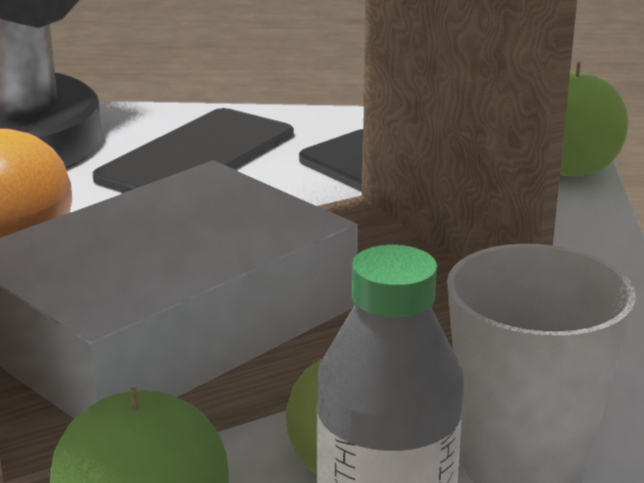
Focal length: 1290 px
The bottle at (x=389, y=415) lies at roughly 0.455 m from the camera.
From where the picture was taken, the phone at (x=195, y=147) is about 0.918 m away.
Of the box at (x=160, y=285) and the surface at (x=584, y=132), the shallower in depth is the box at (x=160, y=285).
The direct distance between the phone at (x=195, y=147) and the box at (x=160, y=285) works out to 0.303 m.
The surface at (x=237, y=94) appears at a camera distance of 2.788 m.
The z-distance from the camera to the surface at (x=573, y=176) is 0.889 m.
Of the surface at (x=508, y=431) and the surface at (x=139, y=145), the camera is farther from the surface at (x=139, y=145).
